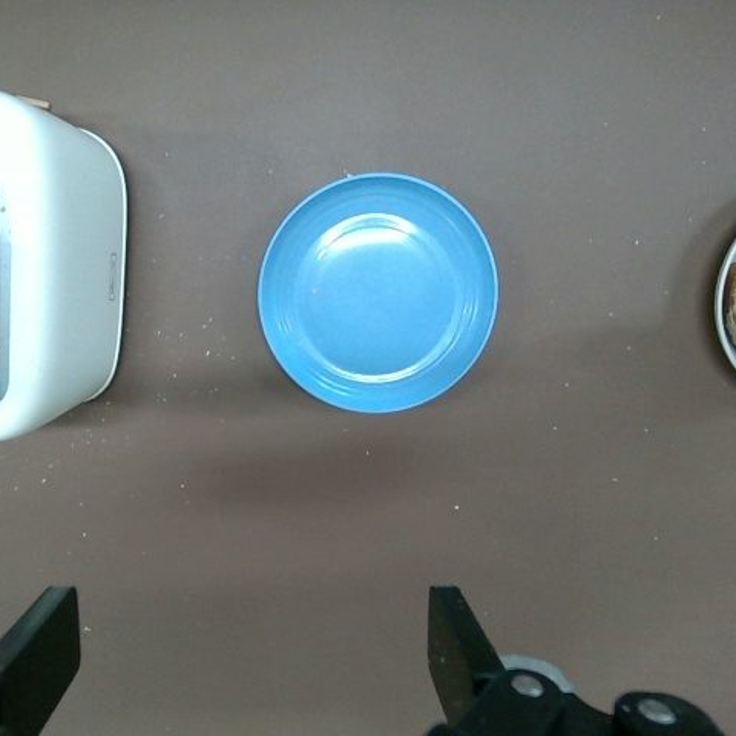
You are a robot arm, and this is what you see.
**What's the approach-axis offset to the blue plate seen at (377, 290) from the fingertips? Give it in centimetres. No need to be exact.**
36 cm.

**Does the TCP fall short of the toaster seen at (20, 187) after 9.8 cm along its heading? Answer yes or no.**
Yes.

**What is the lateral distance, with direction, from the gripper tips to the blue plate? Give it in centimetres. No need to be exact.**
Right by 8 cm.

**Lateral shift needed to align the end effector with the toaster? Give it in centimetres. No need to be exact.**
Left by 15 cm.

